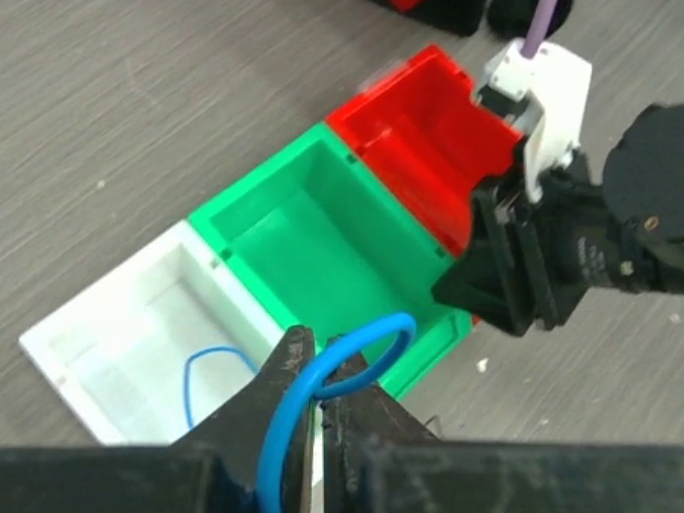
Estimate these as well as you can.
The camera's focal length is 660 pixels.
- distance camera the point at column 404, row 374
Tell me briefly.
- Estimated at 45cm.
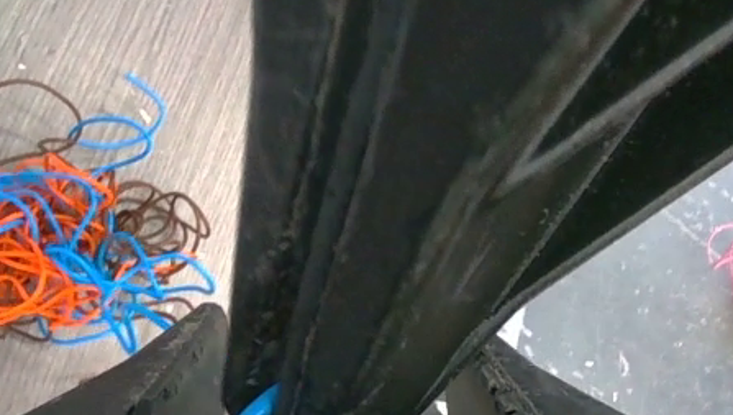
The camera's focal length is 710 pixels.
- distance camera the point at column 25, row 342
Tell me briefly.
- Estimated at 29cm.
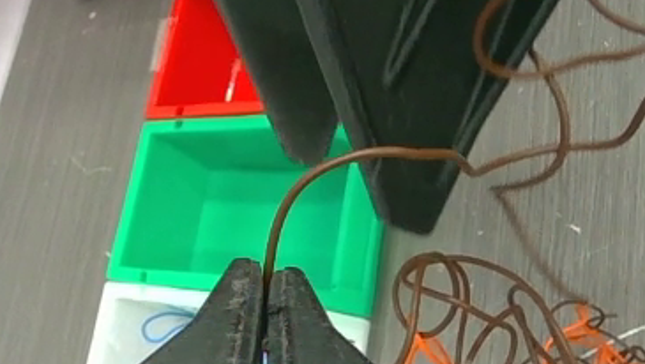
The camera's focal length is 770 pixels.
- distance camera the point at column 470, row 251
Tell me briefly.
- Estimated at 49cm.
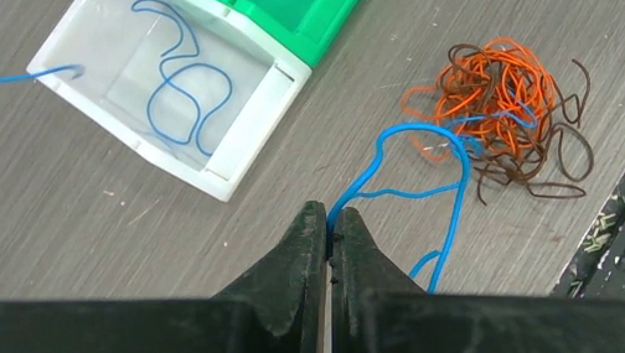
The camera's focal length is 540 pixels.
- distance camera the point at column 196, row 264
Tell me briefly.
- Estimated at 43cm.
